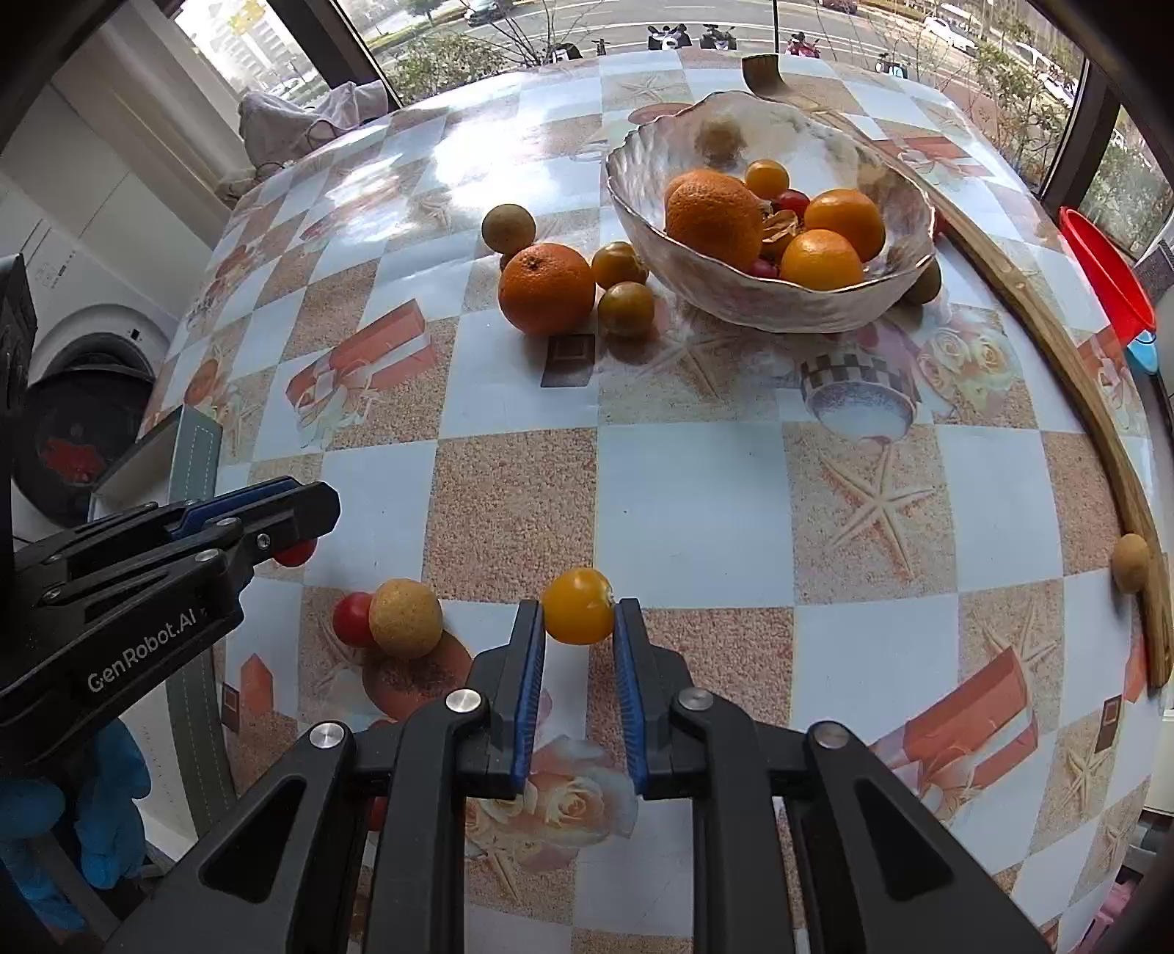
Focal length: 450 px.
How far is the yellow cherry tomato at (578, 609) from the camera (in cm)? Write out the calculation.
Real size ≈ 2.2 cm
Edge pixels: (571, 567), (585, 645)
Size in pixels = √((585 − 571)² + (645 − 567)²) = 79 px
Distance = focal length × real size ÷ size in pixels = 450 × 2.2 ÷ 79 = 12.5 cm
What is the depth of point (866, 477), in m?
0.132
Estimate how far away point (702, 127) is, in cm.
14.7
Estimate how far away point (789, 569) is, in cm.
13.2
